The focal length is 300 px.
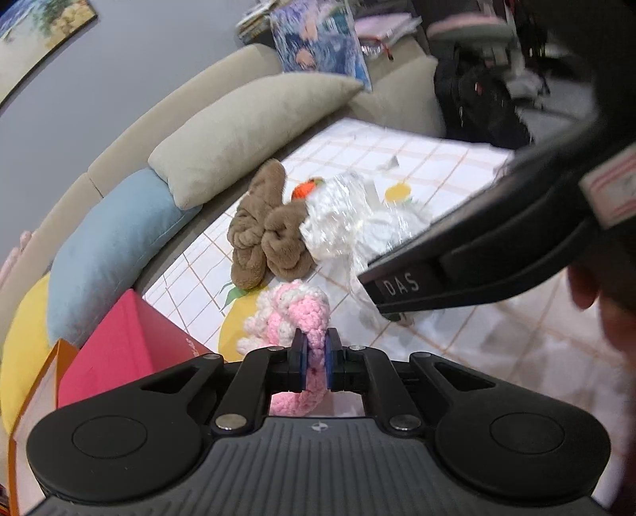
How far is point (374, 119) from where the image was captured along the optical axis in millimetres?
637

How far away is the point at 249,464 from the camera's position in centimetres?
4.4

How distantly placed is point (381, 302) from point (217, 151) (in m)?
0.46

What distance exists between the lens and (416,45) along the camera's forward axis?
27.98 inches

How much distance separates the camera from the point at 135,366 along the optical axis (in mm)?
123

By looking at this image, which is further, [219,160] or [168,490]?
[219,160]

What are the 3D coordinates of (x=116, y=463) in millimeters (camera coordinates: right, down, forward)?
(-39, 38, 37)

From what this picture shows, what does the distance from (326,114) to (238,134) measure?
192 mm

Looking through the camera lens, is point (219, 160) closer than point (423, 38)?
Yes

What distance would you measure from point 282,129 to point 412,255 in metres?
0.49

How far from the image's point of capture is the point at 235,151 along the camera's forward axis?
1.598 feet

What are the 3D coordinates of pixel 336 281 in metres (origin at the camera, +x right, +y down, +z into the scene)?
(0.015, 0.014, 0.262)

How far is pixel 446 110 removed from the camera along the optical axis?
0.67 meters

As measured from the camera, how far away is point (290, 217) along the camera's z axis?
27.2 centimetres

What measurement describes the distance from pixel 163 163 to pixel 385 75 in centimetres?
60.2

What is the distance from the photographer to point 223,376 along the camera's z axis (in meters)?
0.09

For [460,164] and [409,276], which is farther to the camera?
[460,164]

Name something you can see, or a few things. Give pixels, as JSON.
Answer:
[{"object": "pink-and-white crocheted toy", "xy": [292, 317]}]
